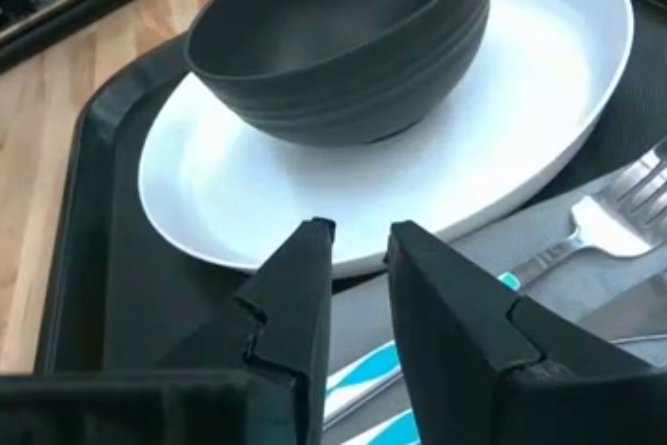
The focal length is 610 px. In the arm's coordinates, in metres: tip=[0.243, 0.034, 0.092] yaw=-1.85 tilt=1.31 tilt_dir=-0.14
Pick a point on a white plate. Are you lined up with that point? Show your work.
White plate: pixel (539, 60)
Going straight down, the gripper lands: below the image
Offset right in the image ≈ 0.060 m
Offset up in the image ≈ 0.189 m
Image right, in the arm's axes = (cos(yaw), sin(yaw)) = (cos(-1.85), sin(-1.85)) = (-0.276, -0.961)
Image up, in the arm's axes = (-sin(yaw), cos(yaw)) = (0.961, -0.276)
Move = offset right × image right + offset up × image up = 0.060 × (-0.276, -0.961) + 0.189 × (0.961, -0.276) = (0.165, -0.110) m
New position = tip + move = (0.243, 0.034) + (0.165, -0.110) = (0.408, -0.076) m
Length of the move = √(0.165² + (-0.110)²) = 0.198 m
Lined up (within 0.02 m)? 0.198 ≥ 0.02, so no
